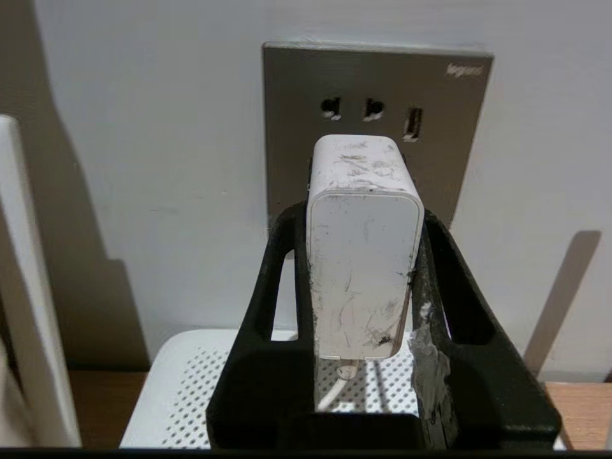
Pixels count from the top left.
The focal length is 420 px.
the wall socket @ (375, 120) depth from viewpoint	6.8 inches
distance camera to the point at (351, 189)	4.2 inches
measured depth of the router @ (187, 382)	8.4 inches
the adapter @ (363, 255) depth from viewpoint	4.5 inches
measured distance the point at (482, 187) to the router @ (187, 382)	7.0 inches
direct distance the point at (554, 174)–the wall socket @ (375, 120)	3.8 inches
